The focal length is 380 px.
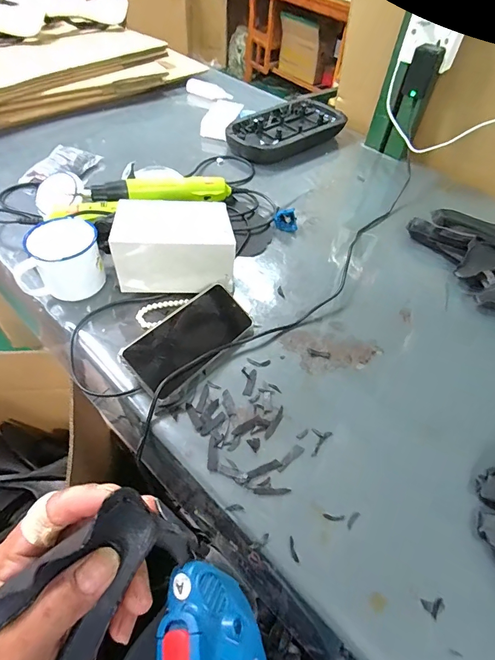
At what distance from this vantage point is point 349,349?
1.659 ft

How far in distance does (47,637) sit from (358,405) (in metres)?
0.371

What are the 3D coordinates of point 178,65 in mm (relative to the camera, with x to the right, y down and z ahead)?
(-190, -725, 1041)

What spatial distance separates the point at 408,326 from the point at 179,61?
996mm

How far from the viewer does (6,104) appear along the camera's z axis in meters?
0.805

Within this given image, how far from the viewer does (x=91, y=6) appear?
1066mm

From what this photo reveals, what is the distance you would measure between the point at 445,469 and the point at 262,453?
0.661ft

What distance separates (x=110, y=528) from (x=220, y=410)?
0.263 metres

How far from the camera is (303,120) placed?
2.894ft

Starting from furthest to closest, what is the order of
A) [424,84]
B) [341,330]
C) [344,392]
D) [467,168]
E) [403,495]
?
[467,168]
[424,84]
[341,330]
[344,392]
[403,495]

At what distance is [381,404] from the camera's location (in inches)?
18.30

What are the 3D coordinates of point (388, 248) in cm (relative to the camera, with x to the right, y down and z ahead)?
(24.3, -14.0, 65.3)

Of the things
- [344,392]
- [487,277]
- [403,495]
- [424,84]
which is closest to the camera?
[403,495]

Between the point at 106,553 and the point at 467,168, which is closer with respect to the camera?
the point at 106,553

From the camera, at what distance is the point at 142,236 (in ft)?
1.604

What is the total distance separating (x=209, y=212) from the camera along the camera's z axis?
51.8 cm

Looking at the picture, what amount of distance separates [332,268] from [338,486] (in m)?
0.340

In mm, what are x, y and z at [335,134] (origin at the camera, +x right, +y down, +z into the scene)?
(209, -465, 901)

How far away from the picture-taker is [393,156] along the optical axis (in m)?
0.862

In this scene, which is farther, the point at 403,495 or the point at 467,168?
the point at 467,168

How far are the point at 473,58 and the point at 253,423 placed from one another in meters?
0.790

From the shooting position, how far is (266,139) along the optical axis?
0.826 metres

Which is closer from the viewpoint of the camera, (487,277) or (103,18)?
(487,277)
